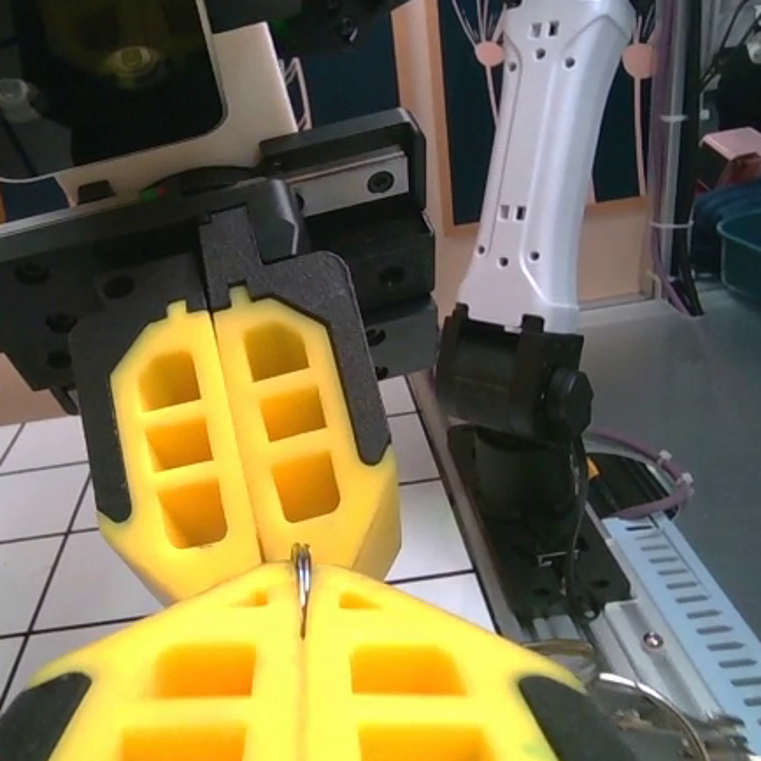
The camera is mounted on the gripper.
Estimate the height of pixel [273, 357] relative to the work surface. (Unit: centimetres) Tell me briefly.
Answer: Its height is 28 cm.
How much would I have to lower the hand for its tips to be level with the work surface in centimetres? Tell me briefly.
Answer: The tips are 27 cm up.
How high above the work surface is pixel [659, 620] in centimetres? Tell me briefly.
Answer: Its height is 0 cm.
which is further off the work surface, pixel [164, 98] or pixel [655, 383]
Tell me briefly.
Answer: Pixel [164, 98] is higher.
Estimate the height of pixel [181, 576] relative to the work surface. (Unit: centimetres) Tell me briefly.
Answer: Its height is 26 cm.
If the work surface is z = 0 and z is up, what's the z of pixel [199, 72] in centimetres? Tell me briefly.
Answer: It's 33 cm up.
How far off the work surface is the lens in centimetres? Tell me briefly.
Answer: The camera is at 34 cm.
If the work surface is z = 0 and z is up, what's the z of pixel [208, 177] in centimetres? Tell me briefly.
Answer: Its height is 31 cm.
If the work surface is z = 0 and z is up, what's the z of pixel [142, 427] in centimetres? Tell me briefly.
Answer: It's 28 cm up.
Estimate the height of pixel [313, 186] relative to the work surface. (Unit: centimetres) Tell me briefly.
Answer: It's 31 cm up.
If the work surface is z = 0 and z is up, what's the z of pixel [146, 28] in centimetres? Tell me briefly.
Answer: Its height is 34 cm.
